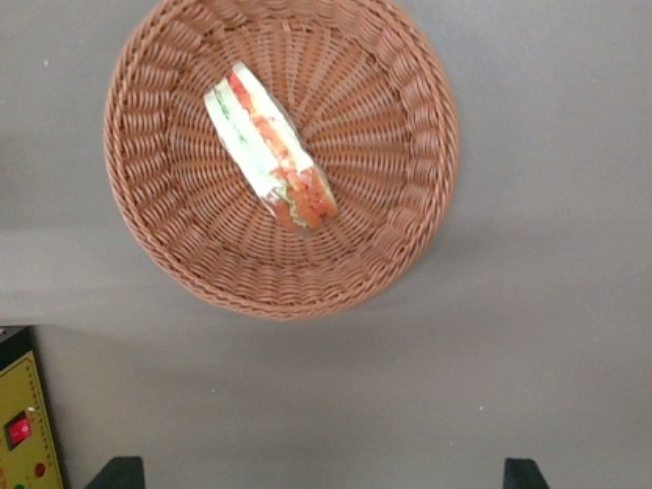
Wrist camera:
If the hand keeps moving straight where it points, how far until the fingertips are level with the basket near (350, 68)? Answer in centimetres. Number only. 39.9
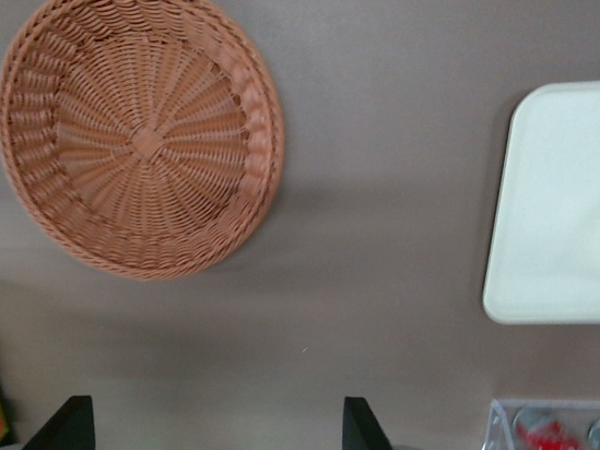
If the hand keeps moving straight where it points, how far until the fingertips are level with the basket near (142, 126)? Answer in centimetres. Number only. 33.0
